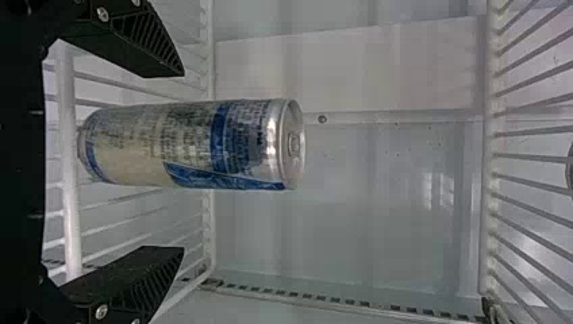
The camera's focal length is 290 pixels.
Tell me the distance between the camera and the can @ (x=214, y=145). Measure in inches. About 5.9 inches
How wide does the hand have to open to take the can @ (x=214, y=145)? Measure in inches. About 1.9 inches
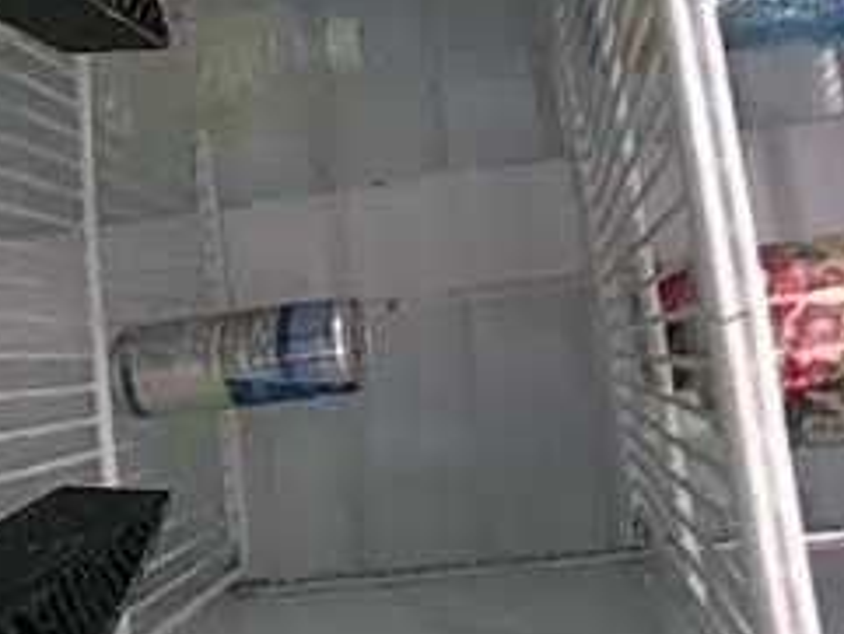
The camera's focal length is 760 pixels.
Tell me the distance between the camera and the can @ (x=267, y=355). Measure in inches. About 15.2 inches
